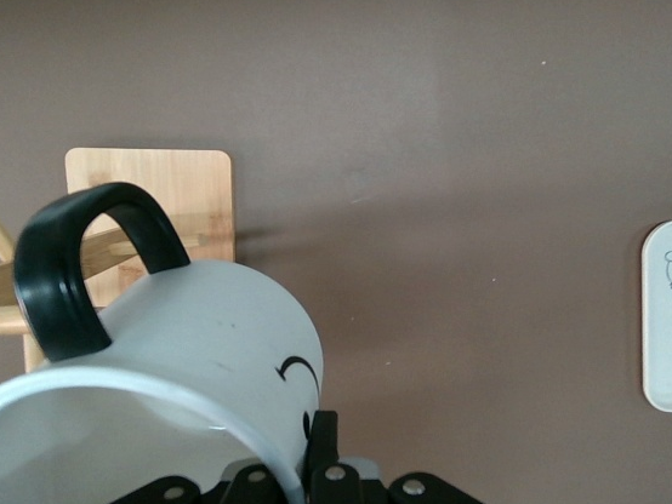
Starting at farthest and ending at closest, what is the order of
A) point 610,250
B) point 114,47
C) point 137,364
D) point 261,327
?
point 610,250
point 114,47
point 261,327
point 137,364

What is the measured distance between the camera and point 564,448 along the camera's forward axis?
1.746 feet

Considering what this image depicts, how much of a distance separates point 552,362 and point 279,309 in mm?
440

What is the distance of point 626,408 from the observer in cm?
52.5

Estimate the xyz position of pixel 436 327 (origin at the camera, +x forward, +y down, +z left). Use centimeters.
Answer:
(50.3, 8.2, -10.7)

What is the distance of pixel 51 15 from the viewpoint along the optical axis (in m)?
0.44

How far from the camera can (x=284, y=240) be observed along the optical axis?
0.48m

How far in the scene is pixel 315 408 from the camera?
0.16 metres

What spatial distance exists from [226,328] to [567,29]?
47.0 centimetres

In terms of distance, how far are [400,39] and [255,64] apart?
141 mm

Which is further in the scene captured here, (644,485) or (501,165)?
(644,485)

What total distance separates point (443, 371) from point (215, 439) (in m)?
0.36

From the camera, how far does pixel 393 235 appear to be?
48.4cm

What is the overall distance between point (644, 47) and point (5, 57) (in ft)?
2.02

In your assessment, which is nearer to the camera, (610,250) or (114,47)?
(114,47)

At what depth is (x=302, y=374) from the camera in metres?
0.15

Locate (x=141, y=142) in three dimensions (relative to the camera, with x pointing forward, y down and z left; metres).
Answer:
(0.462, -0.107, 0.191)

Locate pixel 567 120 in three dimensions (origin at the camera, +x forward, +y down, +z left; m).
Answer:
(0.468, -0.131, -0.231)

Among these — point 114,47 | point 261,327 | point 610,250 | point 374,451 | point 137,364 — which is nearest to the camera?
point 137,364

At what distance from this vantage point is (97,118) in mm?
457

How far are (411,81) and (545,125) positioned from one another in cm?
14.1

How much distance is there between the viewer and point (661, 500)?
0.55 metres

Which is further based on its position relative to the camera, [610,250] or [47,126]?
[610,250]
